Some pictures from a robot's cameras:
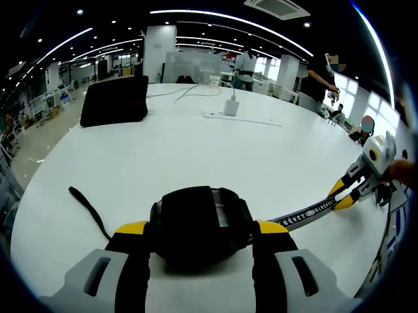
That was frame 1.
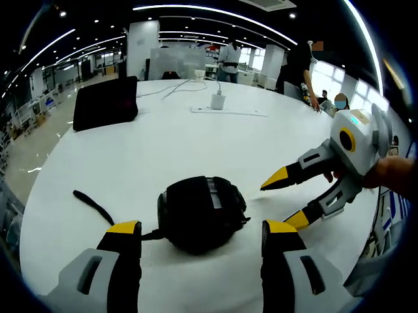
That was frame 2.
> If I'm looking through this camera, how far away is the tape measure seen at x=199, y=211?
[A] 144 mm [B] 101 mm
[B]
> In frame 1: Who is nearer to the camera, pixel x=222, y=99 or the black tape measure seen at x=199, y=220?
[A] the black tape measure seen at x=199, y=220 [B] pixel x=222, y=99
[A]
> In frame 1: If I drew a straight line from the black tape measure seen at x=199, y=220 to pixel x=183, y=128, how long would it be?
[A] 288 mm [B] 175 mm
[A]
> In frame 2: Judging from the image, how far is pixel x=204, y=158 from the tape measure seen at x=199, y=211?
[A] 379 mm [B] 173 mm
[B]
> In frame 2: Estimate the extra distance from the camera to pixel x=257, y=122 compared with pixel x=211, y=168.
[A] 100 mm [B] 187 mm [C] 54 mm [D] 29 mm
[B]
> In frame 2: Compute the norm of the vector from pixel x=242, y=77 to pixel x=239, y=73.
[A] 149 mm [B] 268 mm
[A]
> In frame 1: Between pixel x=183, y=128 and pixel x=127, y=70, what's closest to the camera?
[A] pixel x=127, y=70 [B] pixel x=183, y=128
[B]
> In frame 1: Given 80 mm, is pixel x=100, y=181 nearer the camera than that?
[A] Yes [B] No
[B]
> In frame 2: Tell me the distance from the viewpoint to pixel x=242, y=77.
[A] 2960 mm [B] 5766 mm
[A]
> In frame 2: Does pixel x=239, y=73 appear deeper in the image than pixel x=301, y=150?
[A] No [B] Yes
[B]
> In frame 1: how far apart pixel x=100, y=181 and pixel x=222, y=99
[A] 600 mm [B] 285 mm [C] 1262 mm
[A]
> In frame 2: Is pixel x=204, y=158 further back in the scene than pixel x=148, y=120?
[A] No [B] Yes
[A]
